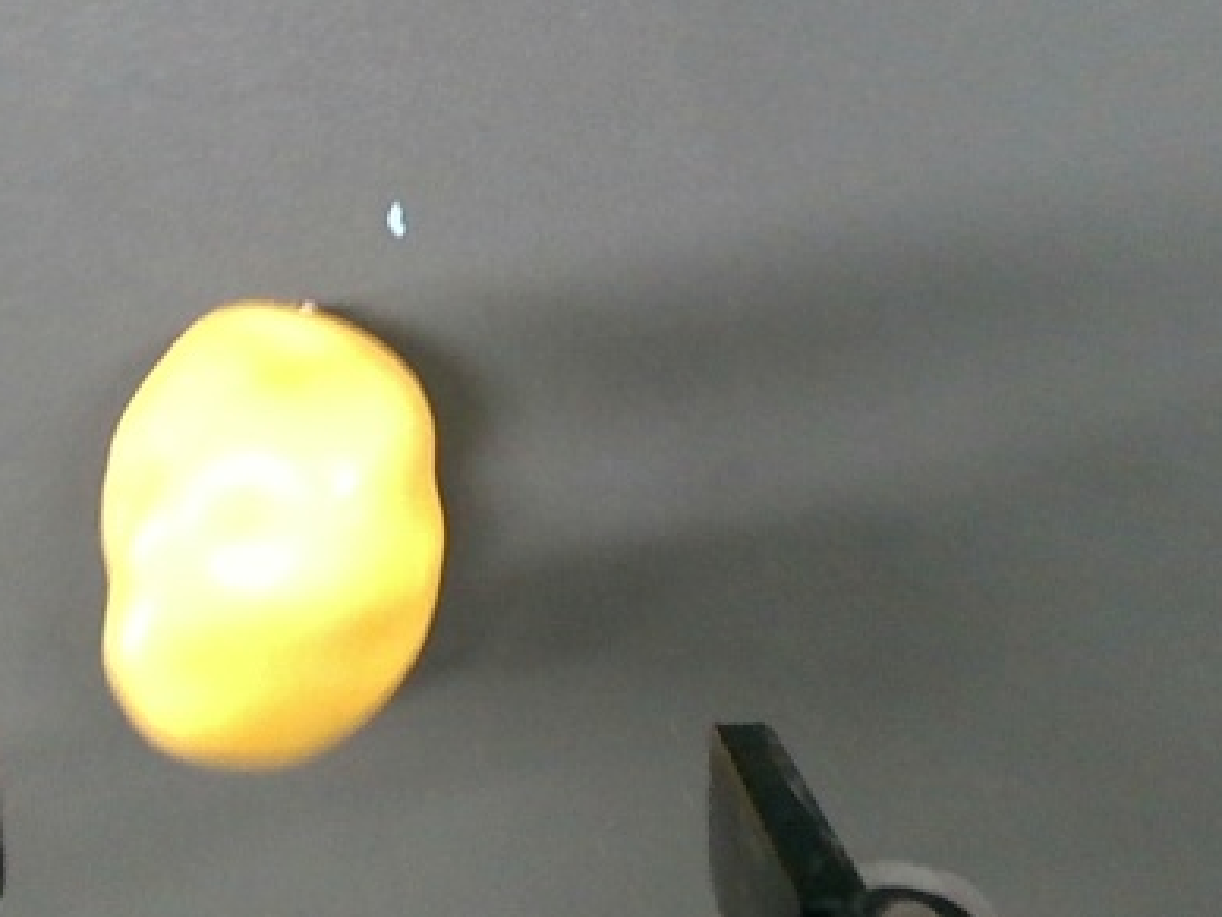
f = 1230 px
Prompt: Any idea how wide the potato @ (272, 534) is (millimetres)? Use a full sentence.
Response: The estimated width of the potato @ (272, 534) is 69 millimetres.

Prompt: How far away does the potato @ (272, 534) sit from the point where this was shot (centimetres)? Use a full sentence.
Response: The potato @ (272, 534) has a depth from the camera of 23 centimetres.

